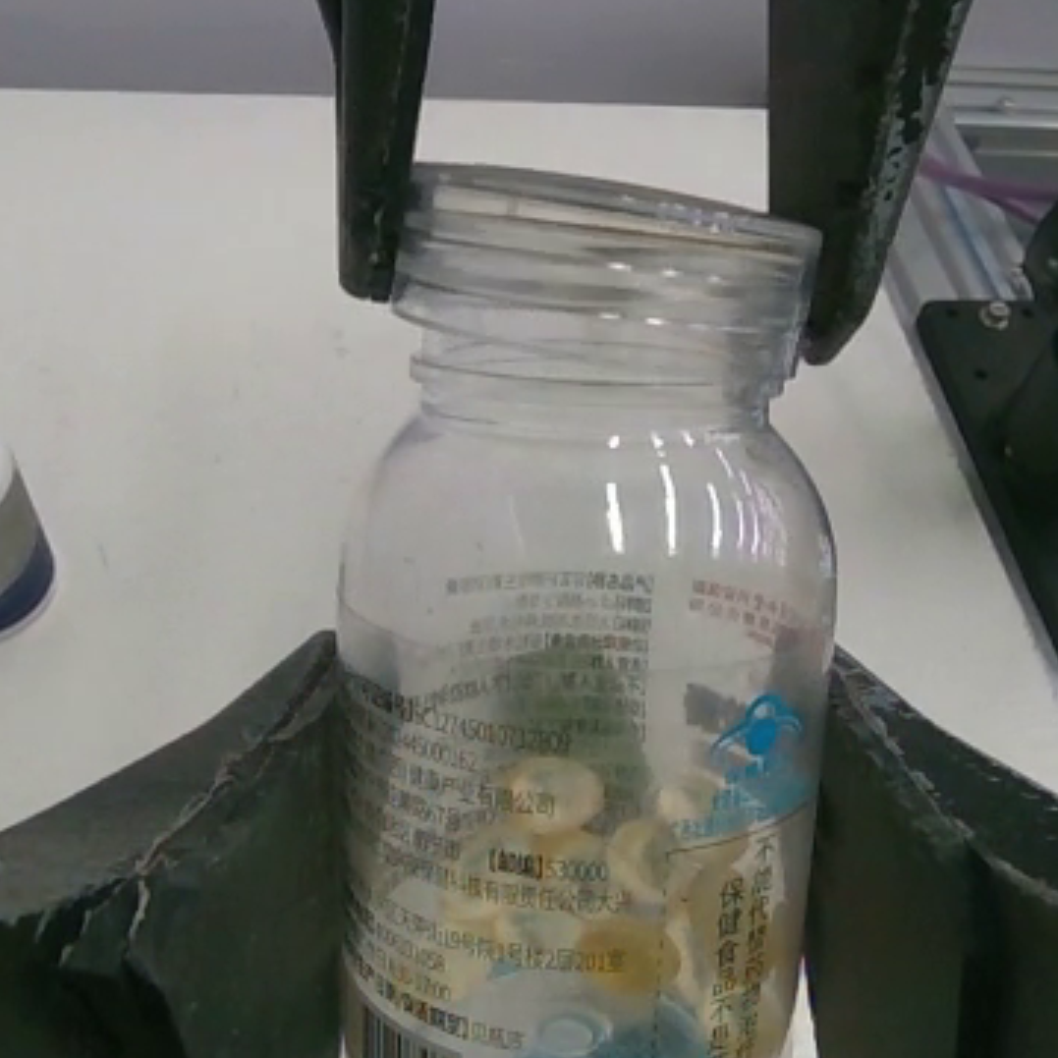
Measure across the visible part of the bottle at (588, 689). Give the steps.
Real span ≈ 4.6 cm
Edges: (346, 689), (823, 689)
Apparent span = 823 − 346 = 477 px
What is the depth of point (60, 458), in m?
0.436
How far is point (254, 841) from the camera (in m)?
0.091
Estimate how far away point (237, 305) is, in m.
0.497
